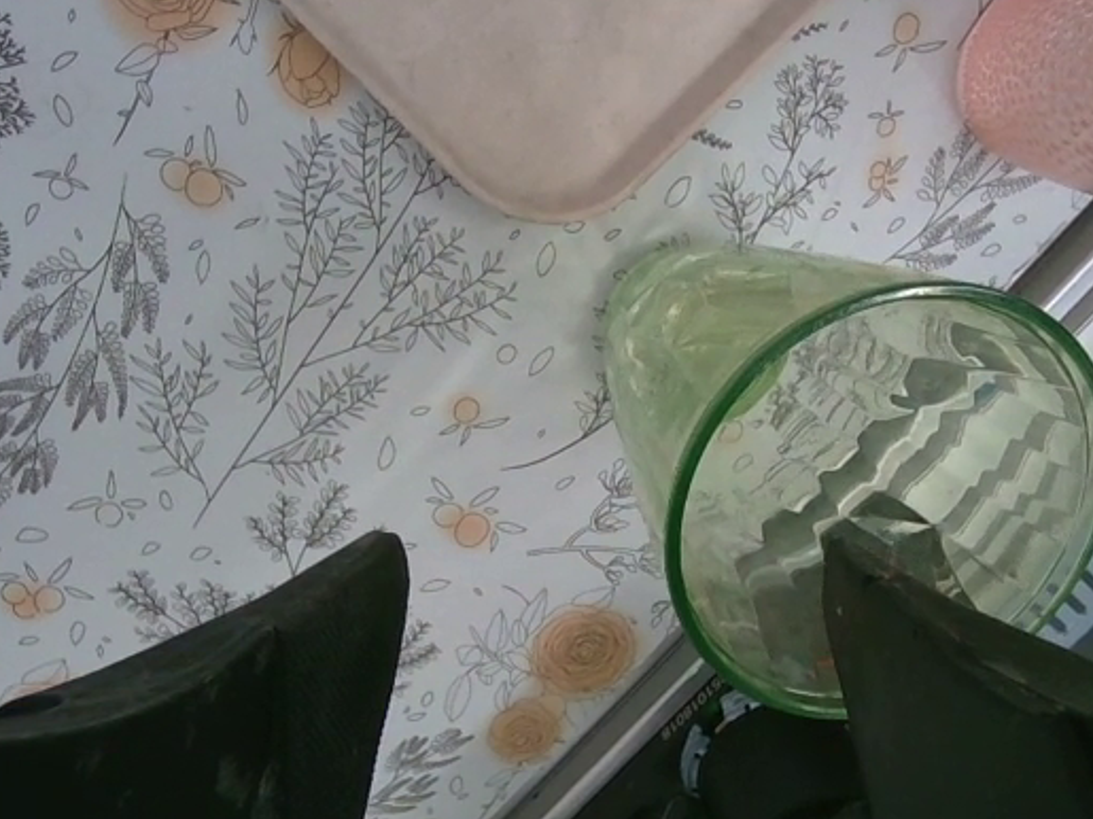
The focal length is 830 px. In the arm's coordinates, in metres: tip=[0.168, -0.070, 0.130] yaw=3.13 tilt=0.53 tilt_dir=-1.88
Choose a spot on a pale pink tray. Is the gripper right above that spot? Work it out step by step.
Pale pink tray: pixel (550, 64)
Where the gripper would land: (552, 368)
Gap right in the picture: about 0.002 m
Gap up in the picture: about 0.089 m
Picture right, in the arm's axes = (cos(yaw), sin(yaw)) = (cos(3.13), sin(3.13)) = (-1.000, 0.012)
Picture up, in the arm's axes = (-sin(yaw), cos(yaw)) = (-0.012, -1.000)
Move = gap right * picture right + gap up * picture up = 0.002 * (-1.000, 0.012) + 0.089 * (-0.012, -1.000) = (-0.003, -0.089) m
Target = tip + move = (0.168, -0.070) + (-0.003, -0.089) = (0.165, -0.159) m
Distance to move = sqrt((-0.003)^2 + (-0.089)^2) = 0.089 m
Lined up (within 0.02 m)? 0.089 >= 0.02, so no
